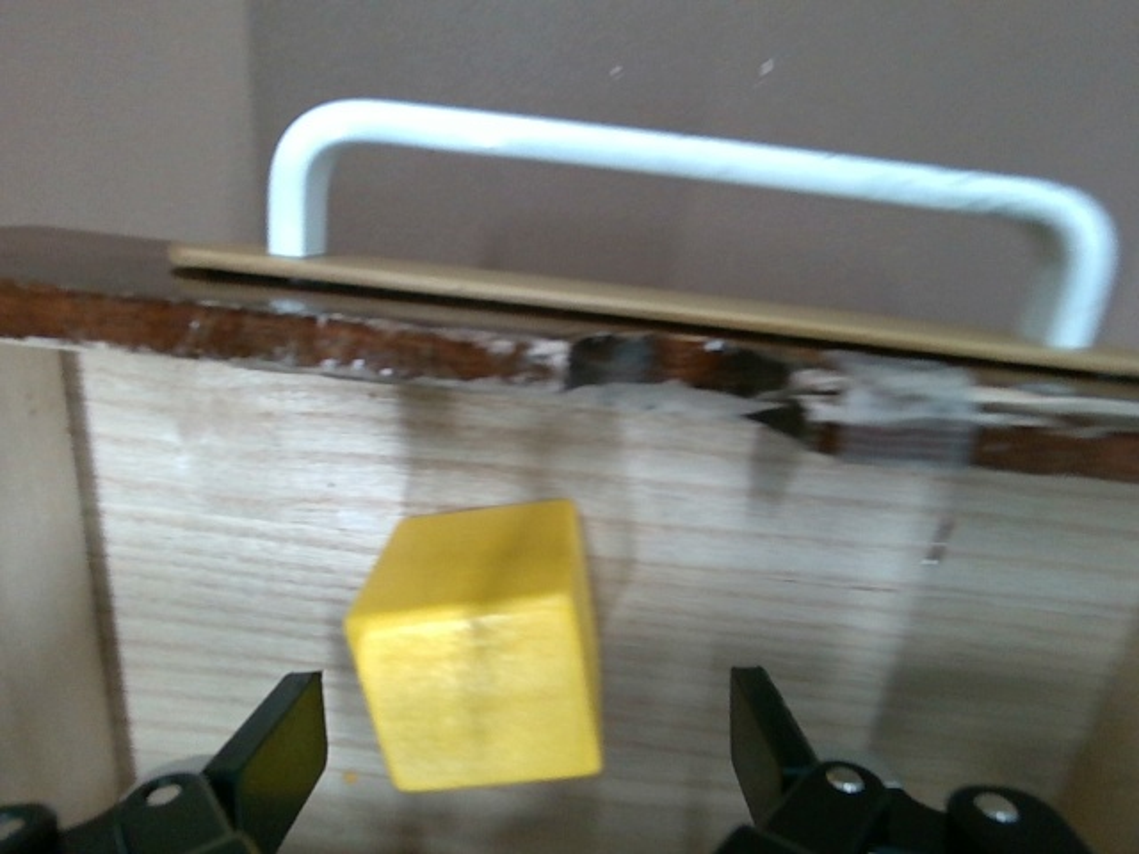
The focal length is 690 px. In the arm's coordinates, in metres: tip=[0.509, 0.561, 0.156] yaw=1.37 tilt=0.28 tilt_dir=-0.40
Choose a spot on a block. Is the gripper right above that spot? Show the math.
Block: at (477, 646)
Spot straight below the gripper: (528, 680)
Gap right in the image ≈ -0.008 m
Gap up in the image ≈ 0.021 m
Image right, in the arm's axes = (cos(yaw), sin(yaw)) = (cos(1.37), sin(1.37)) = (0.199, 0.980)
Image up, in the arm's axes = (-sin(yaw), cos(yaw)) = (-0.980, 0.199)
Move = gap right × image right + gap up × image up = -0.008 × (0.199, 0.980) + 0.021 × (-0.980, 0.199) = (-0.022, -0.004) m
New position = tip + move = (0.509, 0.561) + (-0.022, -0.004) = (0.487, 0.557) m
Distance to move = √((-0.022)² + (-0.004)²) = 0.022 m
Lined up (within 0.02 m)? 0.022 ≥ 0.02, so no
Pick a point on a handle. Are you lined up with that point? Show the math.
Handle: at (693, 161)
Spot straight below the gripper: (528, 680)
Gap right in the image ≈ 0.035 m
Gap up in the image ≈ 0.114 m
Image right, in the arm's axes = (cos(yaw), sin(yaw)) = (cos(1.37), sin(1.37)) = (0.199, 0.980)
Image up, in the arm's axes = (-sin(yaw), cos(yaw)) = (-0.980, 0.199)
Move = gap right × image right + gap up × image up = 0.035 × (0.199, 0.980) + 0.114 × (-0.980, 0.199) = (-0.105, 0.057) m
New position = tip + move = (0.509, 0.561) + (-0.105, 0.057) = (0.404, 0.618) m
Distance to move = √((-0.105)² + 0.057²) = 0.119 m
Lined up (within 0.02 m)? 0.119 ≥ 0.02, so no
